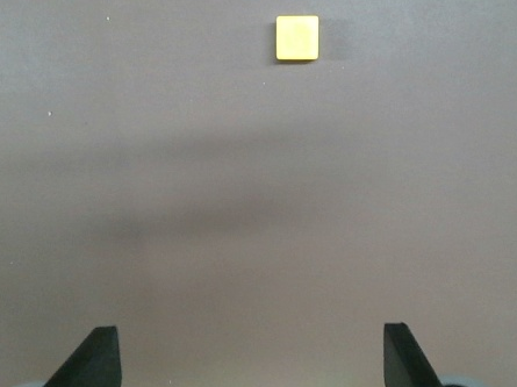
the bright yellow block offset from fingertips ... right by 3 cm, up by 18 cm and forward by 39 cm
